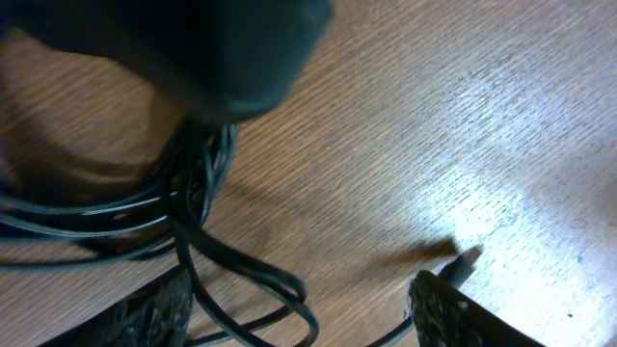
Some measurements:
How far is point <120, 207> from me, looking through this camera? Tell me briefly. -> About 0.116 m.
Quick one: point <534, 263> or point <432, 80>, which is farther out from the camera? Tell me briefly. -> Point <534, 263> lies farther out.
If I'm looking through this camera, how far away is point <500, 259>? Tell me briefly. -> About 0.162 m from the camera.
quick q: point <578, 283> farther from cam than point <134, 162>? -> yes
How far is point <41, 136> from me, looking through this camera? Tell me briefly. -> Maybe 0.107 m.
